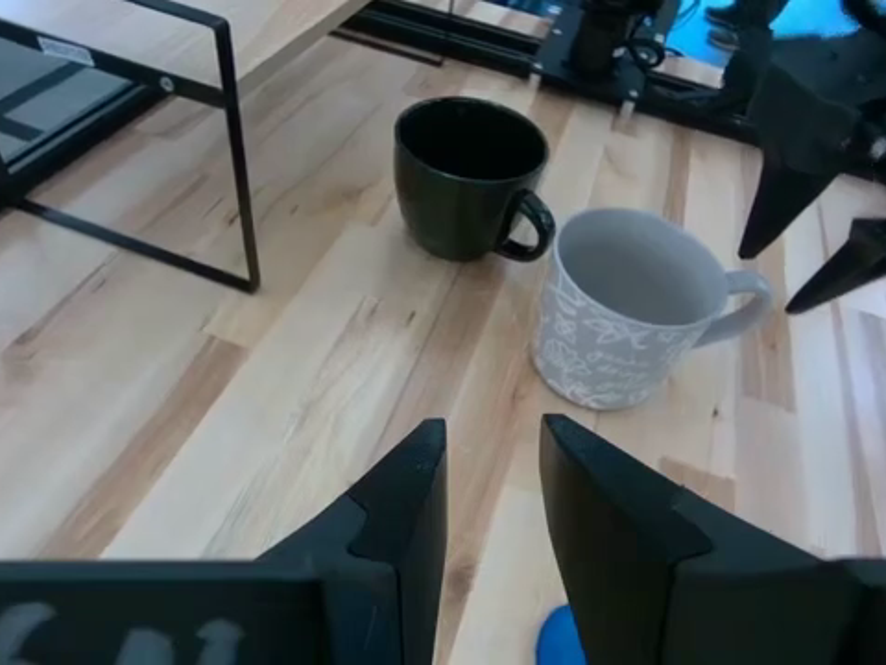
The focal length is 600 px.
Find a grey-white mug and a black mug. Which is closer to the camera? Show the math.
Grey-white mug: at (641, 287), depth ≈ 40.3 cm
Black mug: at (473, 148), depth ≈ 47.5 cm
Comparison: 40.3 < 47.5
Closer: grey-white mug
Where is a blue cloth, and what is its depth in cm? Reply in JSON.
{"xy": [560, 634], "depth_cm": 29.1}
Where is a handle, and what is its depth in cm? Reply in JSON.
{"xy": [530, 205], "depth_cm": 41.6}
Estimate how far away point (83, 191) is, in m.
0.46
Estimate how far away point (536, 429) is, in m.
0.37
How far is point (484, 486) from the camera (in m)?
0.34
